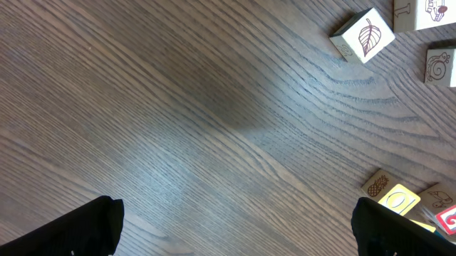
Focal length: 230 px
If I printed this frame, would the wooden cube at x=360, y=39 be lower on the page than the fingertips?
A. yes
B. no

B.

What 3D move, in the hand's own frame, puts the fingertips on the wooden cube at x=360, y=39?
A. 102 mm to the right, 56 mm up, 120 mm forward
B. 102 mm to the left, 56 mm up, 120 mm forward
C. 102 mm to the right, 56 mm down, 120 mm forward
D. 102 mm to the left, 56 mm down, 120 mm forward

A.

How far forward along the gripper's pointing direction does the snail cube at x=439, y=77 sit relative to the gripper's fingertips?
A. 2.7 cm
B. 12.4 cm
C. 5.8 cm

B.

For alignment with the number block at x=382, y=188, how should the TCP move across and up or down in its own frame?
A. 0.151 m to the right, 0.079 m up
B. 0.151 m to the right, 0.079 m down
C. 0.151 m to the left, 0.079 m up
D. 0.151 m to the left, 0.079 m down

B.

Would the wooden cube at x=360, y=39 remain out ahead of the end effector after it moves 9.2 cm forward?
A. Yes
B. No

A.

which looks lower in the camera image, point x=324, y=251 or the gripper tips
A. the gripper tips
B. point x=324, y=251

B.

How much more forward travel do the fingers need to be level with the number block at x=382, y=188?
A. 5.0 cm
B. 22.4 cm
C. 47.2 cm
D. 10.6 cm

D.

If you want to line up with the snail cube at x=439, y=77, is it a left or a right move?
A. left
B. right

B.

